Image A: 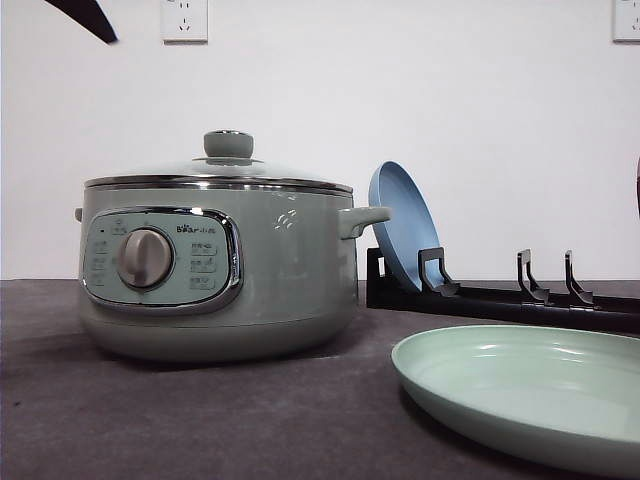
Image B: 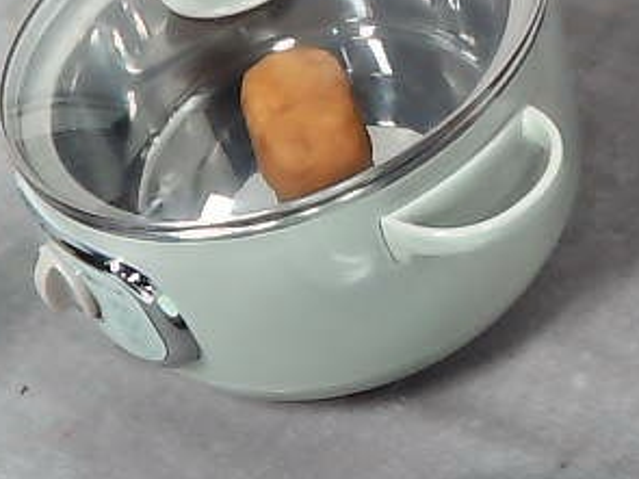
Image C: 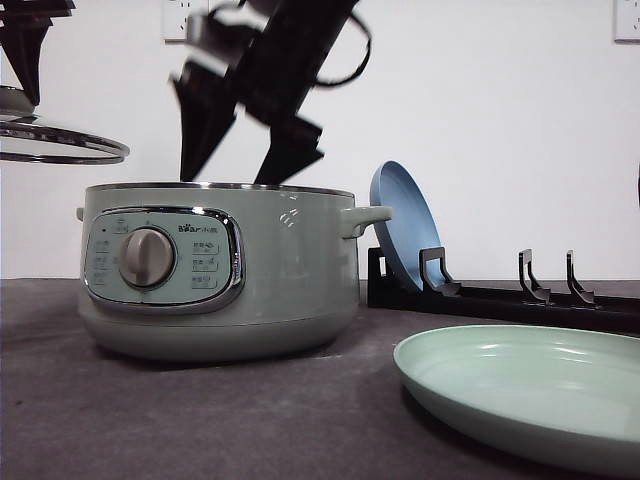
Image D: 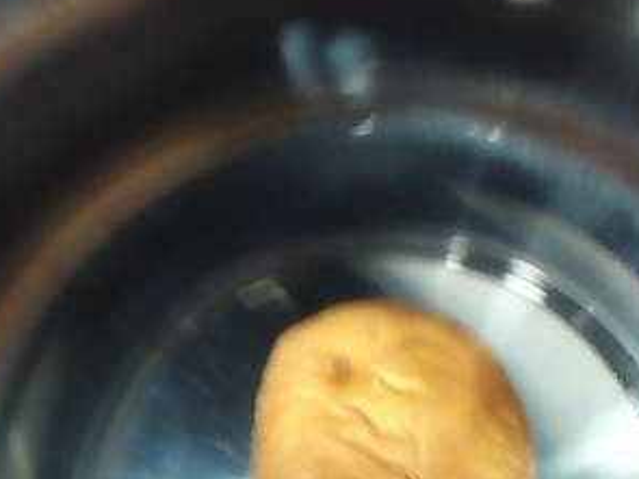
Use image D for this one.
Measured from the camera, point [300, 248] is 8.0 inches away.
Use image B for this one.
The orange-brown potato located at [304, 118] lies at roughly 17.0 inches from the camera.
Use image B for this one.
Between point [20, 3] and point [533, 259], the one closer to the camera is point [533, 259].
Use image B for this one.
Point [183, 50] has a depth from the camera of 19.4 inches.
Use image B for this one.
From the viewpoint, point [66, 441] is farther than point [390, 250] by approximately 4.7 inches.
